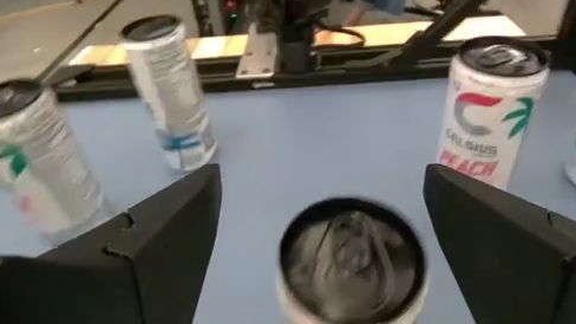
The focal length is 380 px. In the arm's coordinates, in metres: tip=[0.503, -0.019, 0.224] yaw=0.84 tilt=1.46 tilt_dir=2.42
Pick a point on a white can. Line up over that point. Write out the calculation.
White can: at (162, 65)
Going straight down, the gripper lands at: (329, 305)
Gap right in the image ≈ -0.125 m
Gap up in the image ≈ 0.229 m
Image right, in the arm's axes = (cos(yaw), sin(yaw)) = (cos(0.84), sin(0.84)) = (0.667, 0.745)
Image up, in the arm's axes = (-sin(yaw), cos(yaw)) = (-0.745, 0.667)
Move = gap right · image right + gap up · image up = -0.125 · (0.667, 0.745) + 0.229 · (-0.745, 0.667) = (-0.254, 0.060) m
Target = tip + move = (0.503, -0.019) + (-0.254, 0.060) = (0.249, 0.041) m
Length of the move = √((-0.254)² + 0.060²) = 0.261 m
Lined up to begin with (within 0.02 m)? 0.261 ≥ 0.02, so no
